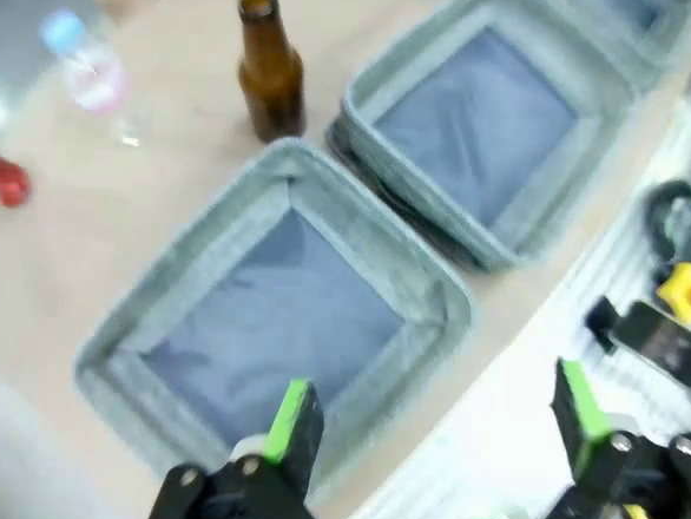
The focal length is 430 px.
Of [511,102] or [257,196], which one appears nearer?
[257,196]

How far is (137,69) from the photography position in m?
0.422

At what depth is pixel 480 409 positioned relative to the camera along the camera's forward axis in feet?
1.756

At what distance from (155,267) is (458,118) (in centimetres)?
33.1

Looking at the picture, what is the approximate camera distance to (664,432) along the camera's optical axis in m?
0.549

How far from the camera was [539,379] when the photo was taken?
21.50 inches

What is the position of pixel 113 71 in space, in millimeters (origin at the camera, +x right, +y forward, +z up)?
(-205, 313, 166)

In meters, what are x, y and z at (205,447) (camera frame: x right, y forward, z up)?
(-0.132, 0.360, -0.175)

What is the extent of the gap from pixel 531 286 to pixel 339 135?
249 mm

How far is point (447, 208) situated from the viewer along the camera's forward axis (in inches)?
13.15

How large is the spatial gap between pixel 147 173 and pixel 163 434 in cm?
25.7

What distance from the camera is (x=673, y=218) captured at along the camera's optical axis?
0.573 meters

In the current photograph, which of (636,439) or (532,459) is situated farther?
(532,459)

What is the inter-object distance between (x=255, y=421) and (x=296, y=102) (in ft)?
0.944

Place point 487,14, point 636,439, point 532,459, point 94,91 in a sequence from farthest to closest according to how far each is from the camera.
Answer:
point 532,459, point 487,14, point 94,91, point 636,439

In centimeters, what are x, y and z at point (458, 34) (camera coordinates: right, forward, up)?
(12.5, 42.5, 25.4)

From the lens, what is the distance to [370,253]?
0.384 m

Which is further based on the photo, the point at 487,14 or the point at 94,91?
the point at 487,14

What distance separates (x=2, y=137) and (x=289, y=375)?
466mm

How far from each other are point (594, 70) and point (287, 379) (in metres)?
0.478

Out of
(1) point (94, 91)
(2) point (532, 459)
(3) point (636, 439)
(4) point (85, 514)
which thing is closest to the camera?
(3) point (636, 439)

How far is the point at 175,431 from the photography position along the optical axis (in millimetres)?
352

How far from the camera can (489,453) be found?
0.527 metres
